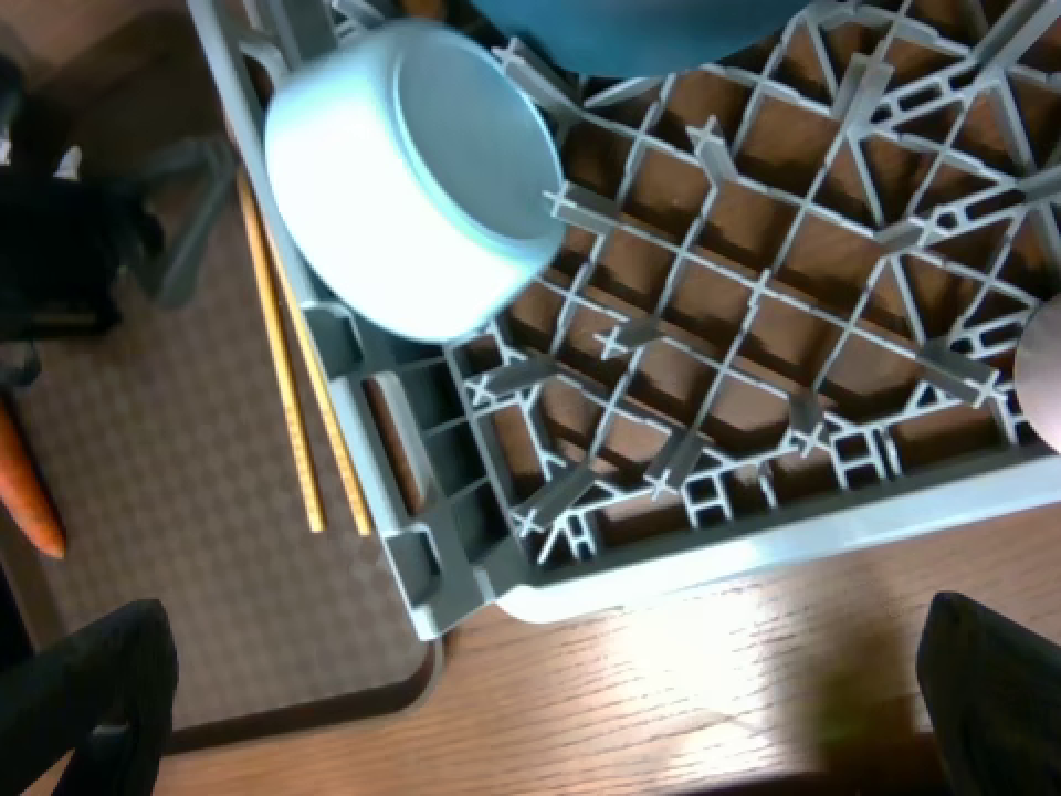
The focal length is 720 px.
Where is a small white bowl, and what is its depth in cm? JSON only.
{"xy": [412, 151], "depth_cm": 22.0}
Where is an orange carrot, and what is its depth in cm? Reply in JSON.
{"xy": [38, 527], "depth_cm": 45.9}
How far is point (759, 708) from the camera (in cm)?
34.9
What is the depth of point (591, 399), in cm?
32.8
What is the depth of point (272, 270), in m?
0.394
